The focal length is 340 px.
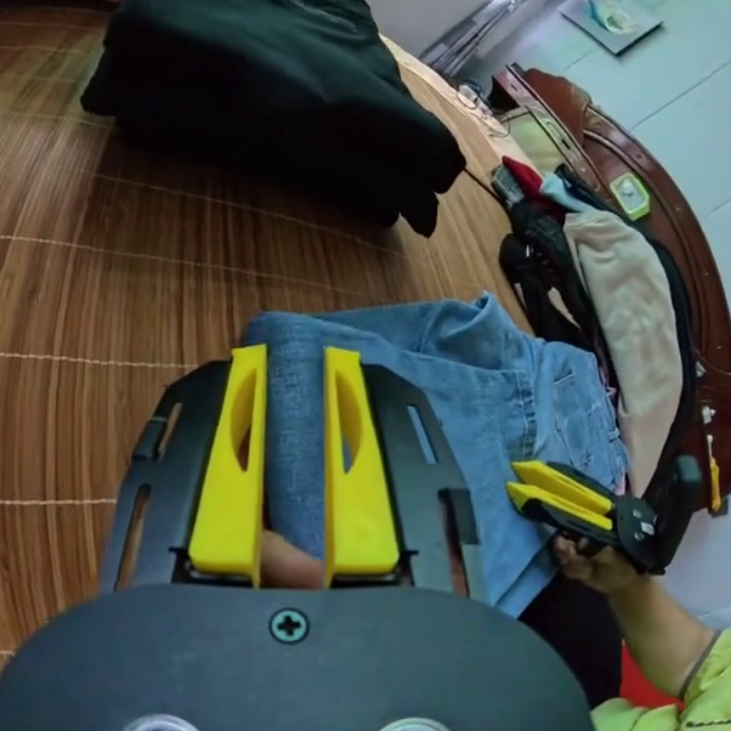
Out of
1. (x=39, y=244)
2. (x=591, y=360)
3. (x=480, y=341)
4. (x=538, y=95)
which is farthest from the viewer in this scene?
(x=538, y=95)

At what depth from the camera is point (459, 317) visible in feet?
1.38

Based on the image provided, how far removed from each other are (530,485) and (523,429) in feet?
0.27

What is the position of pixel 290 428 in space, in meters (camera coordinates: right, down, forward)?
(-0.044, 0.038, 0.202)

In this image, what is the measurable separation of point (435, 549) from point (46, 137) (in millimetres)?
384

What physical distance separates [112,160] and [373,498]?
330 millimetres

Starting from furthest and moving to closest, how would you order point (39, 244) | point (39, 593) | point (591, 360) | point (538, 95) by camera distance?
point (538, 95) > point (591, 360) > point (39, 244) > point (39, 593)

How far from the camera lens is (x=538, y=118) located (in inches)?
69.19

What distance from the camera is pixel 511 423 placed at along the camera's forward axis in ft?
1.50

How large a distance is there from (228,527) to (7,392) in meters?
0.18

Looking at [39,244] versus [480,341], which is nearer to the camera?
[39,244]

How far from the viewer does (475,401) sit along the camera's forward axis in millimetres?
403

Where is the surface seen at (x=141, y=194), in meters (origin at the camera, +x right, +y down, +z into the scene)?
(-0.180, -0.146, 0.223)

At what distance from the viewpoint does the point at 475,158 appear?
1044mm

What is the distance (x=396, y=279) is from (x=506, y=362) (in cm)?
21.5

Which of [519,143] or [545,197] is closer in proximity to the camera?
[545,197]

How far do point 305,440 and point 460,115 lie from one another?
67.90 inches

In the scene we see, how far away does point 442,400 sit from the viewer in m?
0.35

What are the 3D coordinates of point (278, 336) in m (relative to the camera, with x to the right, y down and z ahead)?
(-0.055, -0.018, 0.214)

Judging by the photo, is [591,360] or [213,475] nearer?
[213,475]

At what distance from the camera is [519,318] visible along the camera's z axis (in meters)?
0.68

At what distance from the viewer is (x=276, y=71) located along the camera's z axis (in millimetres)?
206

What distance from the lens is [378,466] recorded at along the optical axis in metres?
0.09
